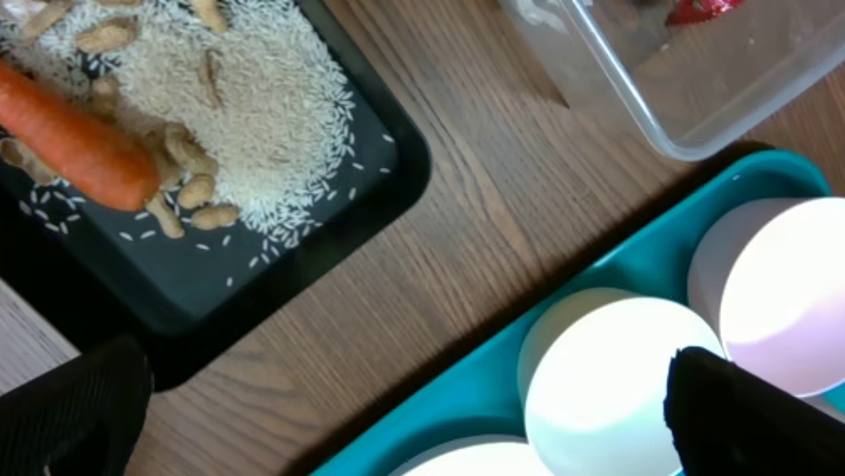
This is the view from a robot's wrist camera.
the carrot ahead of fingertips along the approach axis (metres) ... 0.147
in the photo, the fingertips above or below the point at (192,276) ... below
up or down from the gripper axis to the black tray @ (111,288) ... down
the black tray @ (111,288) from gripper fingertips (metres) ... 0.245
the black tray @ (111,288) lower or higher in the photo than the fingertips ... higher
